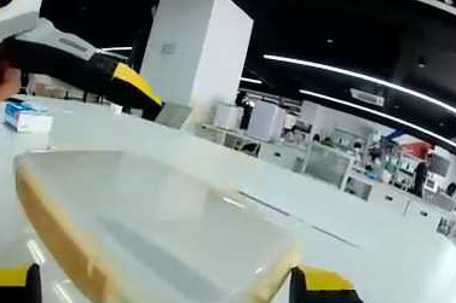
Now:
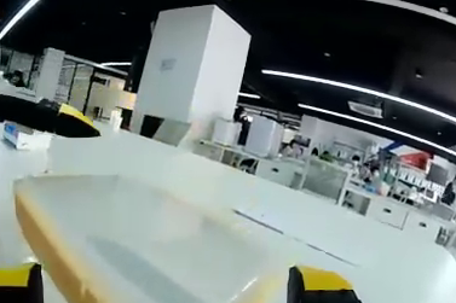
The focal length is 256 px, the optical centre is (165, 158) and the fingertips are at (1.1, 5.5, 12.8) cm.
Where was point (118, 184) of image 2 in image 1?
[123, 161]
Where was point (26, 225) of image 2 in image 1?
[28, 201]
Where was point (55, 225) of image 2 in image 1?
[59, 200]
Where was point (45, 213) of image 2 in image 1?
[49, 188]
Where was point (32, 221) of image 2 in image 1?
[35, 197]
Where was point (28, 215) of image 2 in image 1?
[31, 191]
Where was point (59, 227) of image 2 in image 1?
[64, 203]
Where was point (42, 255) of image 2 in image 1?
[46, 233]
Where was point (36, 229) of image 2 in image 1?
[40, 206]
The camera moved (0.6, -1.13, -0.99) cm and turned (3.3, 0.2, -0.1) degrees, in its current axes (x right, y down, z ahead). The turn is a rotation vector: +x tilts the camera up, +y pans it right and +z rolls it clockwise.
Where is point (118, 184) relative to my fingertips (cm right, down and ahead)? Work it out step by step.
Match in image 1: (123, 161)
Lens distortion: small
Without the rotation = (123, 161) rotated by (-3.3, -0.2, 0.1) degrees = (122, 176)
Disparity in y = 176 - 184 = -8 px, too small to triangulate
Depth by eye ≈ 24.3 cm
Right of the camera = (x - centre x) * depth / focal length = (118 - 165) * 24.3 / 256 = -4.5 cm
Down from the camera = (y - centre y) * depth / focal length = (184 - 158) * 24.3 / 256 = 2.5 cm
From the fingertips = (right, down, depth) - fingertips = (-4.5, 2.5, 24.3) - (1.1, 5.5, 12.8) = (-5.6, -3.0, 11.5) cm
Would the fingertips close on that exact spot? no
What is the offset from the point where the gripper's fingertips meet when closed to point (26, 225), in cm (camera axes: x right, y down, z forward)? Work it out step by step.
Match in image 1: (28, 201)
Lens distortion: too large to triangulate
Depth by eye ≈ 15.3 cm
Right of the camera ≈ -9.6 cm
Down from the camera ≈ 4.6 cm
From the fingertips = (right, down, depth) - fingertips = (-9.6, 4.6, 15.3) - (1.1, 5.5, 12.8) = (-10.7, -0.9, 2.5) cm
Would the fingertips close on that exact spot? no
